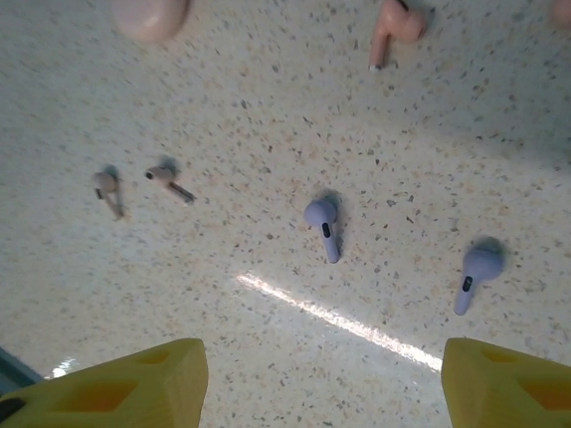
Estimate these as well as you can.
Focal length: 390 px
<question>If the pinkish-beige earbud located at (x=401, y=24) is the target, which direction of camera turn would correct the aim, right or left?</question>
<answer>right</answer>
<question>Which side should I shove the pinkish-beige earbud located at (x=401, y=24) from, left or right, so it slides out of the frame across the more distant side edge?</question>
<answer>right</answer>
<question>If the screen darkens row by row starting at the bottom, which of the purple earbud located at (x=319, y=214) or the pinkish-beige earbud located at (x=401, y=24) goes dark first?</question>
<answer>the purple earbud</answer>
